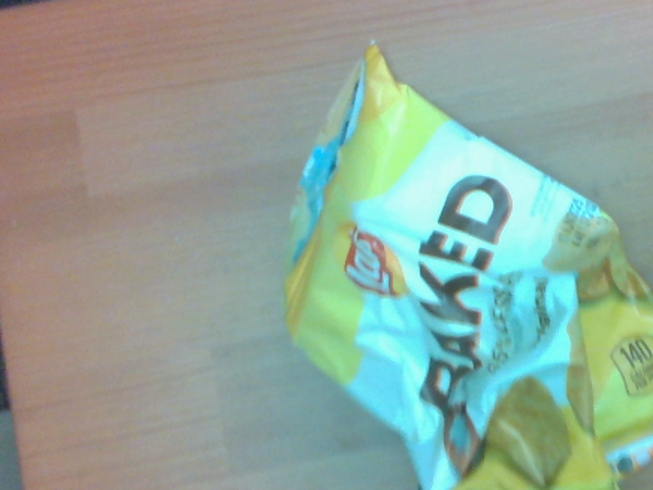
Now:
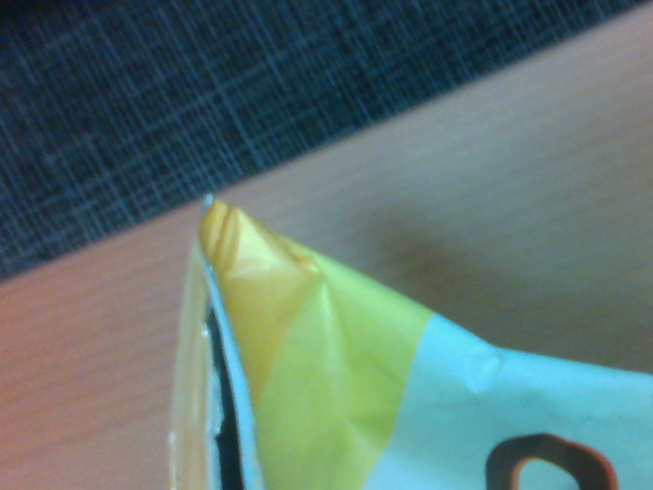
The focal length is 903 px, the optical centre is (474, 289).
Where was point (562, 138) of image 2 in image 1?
out of view
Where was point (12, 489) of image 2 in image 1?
[143, 118]
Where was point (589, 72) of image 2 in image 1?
out of view
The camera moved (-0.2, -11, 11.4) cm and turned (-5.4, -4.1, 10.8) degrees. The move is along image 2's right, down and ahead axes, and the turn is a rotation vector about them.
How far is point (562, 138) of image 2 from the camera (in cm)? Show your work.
Match in image 1: out of view, so can't triangulate
Depth by eye ≈ 17.6 cm
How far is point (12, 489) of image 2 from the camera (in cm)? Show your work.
Match in image 1: (143, 118)
Lens distortion: small
With the camera's turn undone = (143, 118) rotated by (5.4, 4.1, -10.8) degrees = (175, 93)
Disparity in y = 93 - 489 = -396 px
Pixels from centre = 93 - 289 = -196 px
Depth = (focal length × move down - pixels from centre × move ahead) / disparity = (903 × (-11) - (-196) × 11.4) / (-396) = (-9933 - (-2234.4)) / (-396) = -7698.6 / (-396) = 19.4 cm
